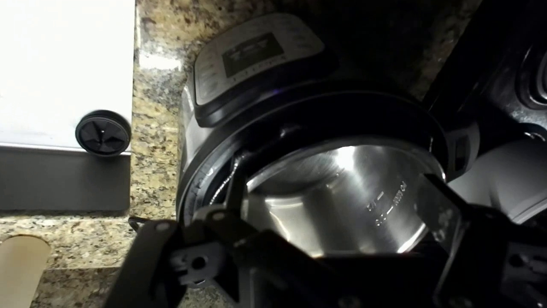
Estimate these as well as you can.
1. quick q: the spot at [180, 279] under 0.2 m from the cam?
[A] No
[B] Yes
B
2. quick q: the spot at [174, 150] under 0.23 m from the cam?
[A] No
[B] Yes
A
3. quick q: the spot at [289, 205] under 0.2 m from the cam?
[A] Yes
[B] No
B
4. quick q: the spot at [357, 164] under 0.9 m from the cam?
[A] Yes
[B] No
A
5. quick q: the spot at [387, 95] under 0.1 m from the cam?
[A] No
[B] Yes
A
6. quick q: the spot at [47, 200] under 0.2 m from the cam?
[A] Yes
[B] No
B
